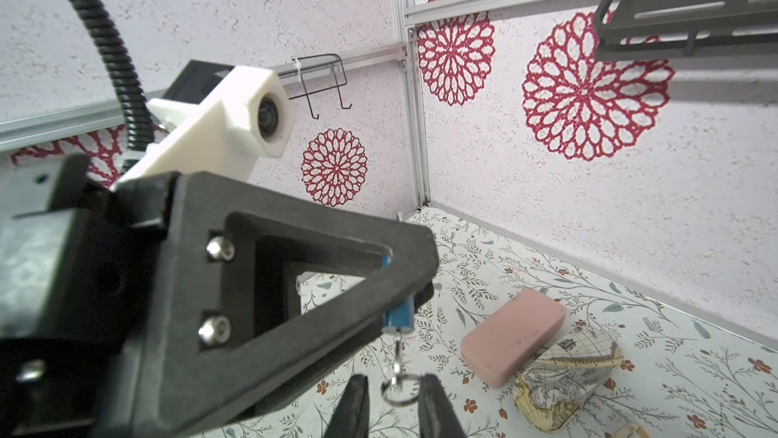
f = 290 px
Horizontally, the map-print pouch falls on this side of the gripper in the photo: right
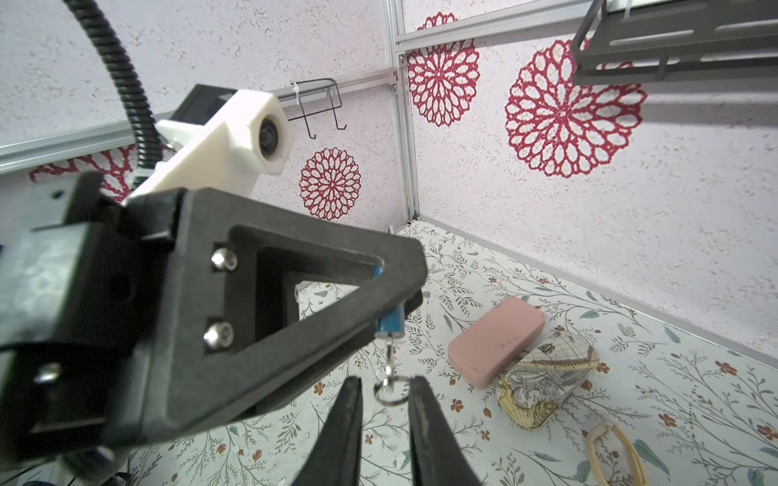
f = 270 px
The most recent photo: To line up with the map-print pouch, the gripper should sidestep right.
